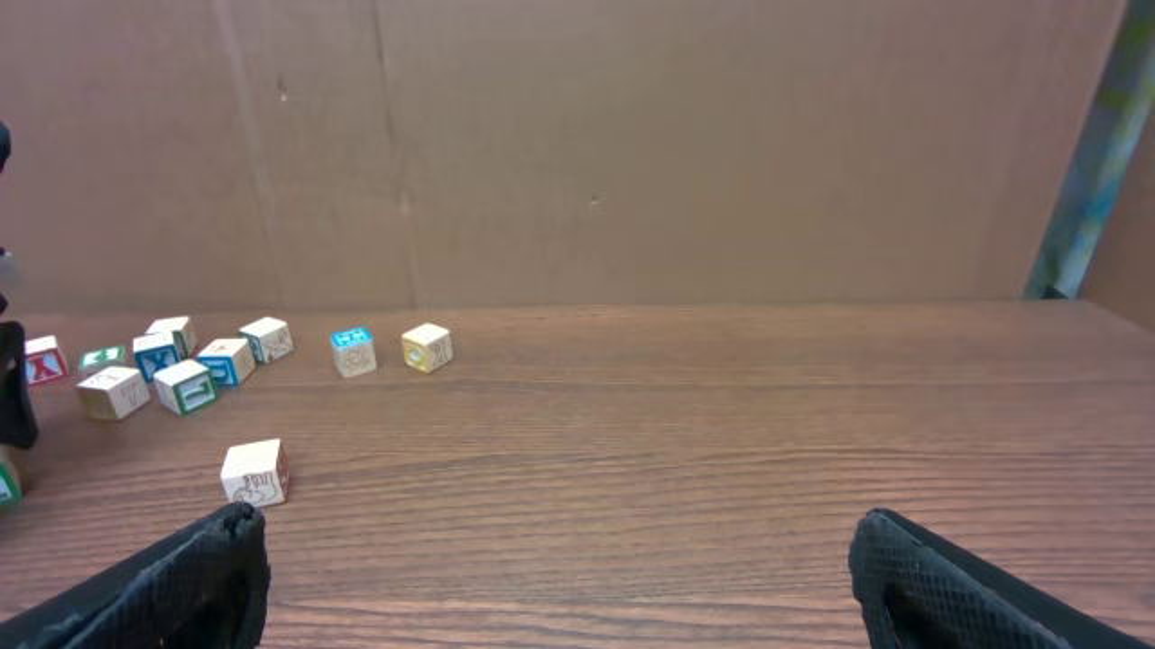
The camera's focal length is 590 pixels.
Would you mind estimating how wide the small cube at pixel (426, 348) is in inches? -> 1.6 in
